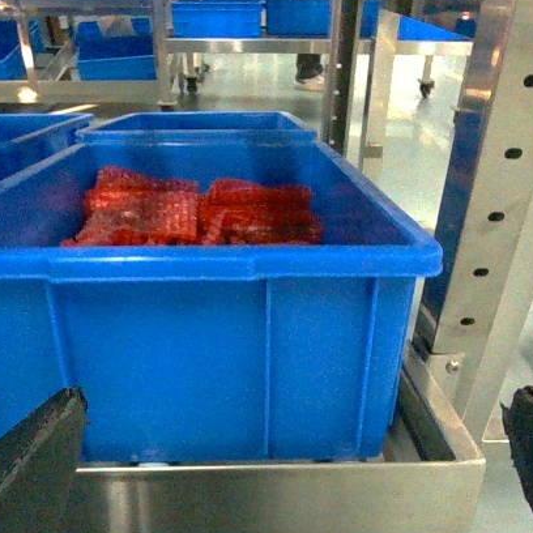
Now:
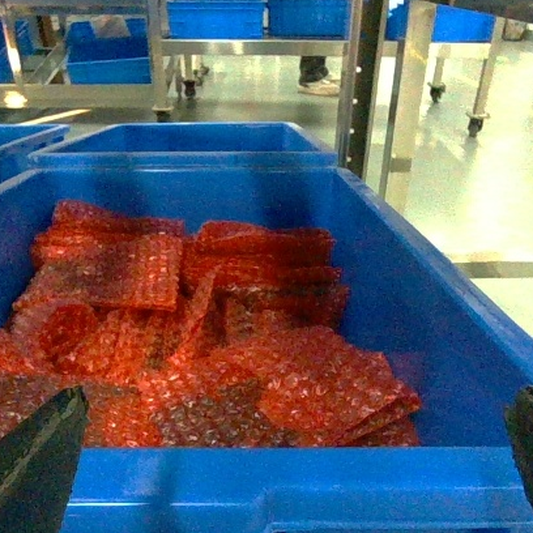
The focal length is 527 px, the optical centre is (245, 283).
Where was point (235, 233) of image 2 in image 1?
[238, 188]
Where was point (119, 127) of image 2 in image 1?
[137, 115]
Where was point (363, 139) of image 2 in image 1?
[344, 127]
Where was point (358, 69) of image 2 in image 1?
[339, 65]
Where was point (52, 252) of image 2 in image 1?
[99, 203]
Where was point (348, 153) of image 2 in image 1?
[331, 137]
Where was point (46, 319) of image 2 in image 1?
[107, 238]
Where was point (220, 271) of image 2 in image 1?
[226, 214]
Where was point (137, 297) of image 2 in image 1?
[167, 229]
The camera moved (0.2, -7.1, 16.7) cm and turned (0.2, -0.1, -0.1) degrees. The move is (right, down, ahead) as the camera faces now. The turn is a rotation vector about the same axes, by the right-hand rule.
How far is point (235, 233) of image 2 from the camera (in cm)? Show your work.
Match in image 1: (238, 188)
Lens distortion: small
Corrected for the turn = (238, 188) rotated by (-0.2, 0.1, 0.1) degrees = (239, 190)
Parallax in y = 190 - 233 = -43 px
Pixels from centre = 190 - 283 = -93 px
Depth = (focal length · move down - pixels from centre · move ahead) / parallax = (527 · (-7.1) - (-93) · 16.7) / (-43) = (-3741.7 - (-1553.1)) / (-43) = -2188.6 / (-43) = 50.9 cm
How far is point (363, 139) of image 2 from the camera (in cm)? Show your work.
Match in image 1: (344, 127)
Lens distortion: small
Corrected for the turn = (344, 127) rotated by (-0.2, 0.1, 0.1) degrees = (345, 129)
Parallax in x = 345 - 363 = -18 px
Pixels from centre = 345 - 245 = 100 px
Depth = (focal length · move right - pixels from centre · move ahead) / parallax = (527 · 0.2 - 100 · 16.7) / (-18) = (105.4 - 1670) / (-18) = -1564.6 / (-18) = 86.9 cm
